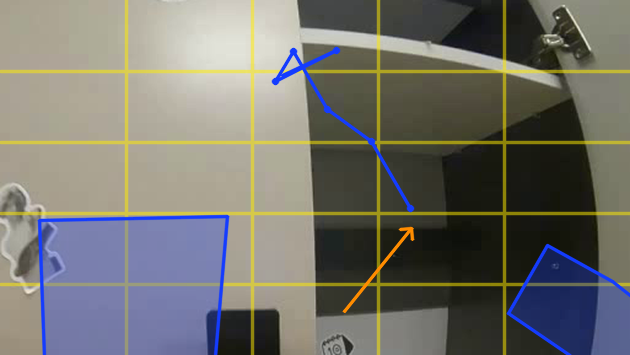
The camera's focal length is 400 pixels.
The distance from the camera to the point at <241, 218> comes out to 7 inches.
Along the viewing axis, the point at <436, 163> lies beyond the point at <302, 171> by 13 inches.
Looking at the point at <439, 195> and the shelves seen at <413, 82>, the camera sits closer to the shelves seen at <413, 82>.
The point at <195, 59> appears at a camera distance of 8 inches.
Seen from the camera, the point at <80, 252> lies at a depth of 6 inches.
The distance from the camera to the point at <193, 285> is 7 inches.
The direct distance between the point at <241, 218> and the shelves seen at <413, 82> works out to 8 inches.
